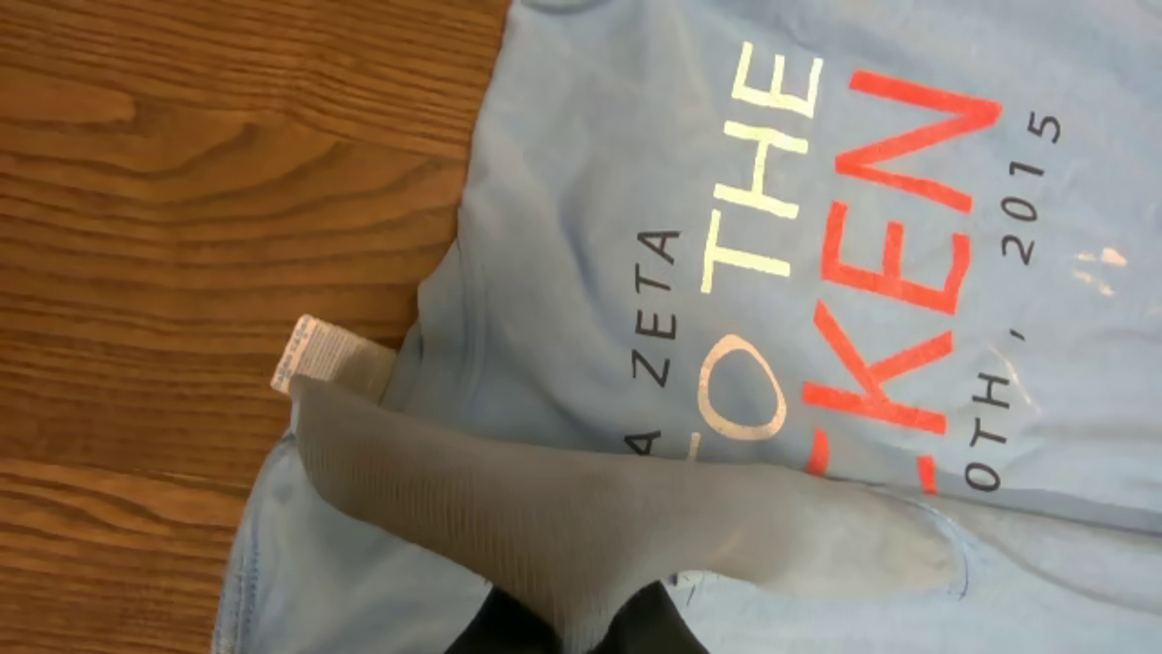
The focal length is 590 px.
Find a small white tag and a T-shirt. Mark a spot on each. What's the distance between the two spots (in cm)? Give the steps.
Small white tag: at (329, 355), depth ≈ 19.7 cm
T-shirt: at (801, 266), depth ≈ 21.5 cm
Offset in the image plane ≈ 16.8 cm
Depth offset = 21.5 - 19.7 = 1.8 cm
Straight-line distance = √(offset in the image plane² + depth offset²) = √(16.8² + 1.8²) = 16.9 cm
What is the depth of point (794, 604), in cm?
20.5
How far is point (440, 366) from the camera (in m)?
0.196
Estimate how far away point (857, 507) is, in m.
0.207
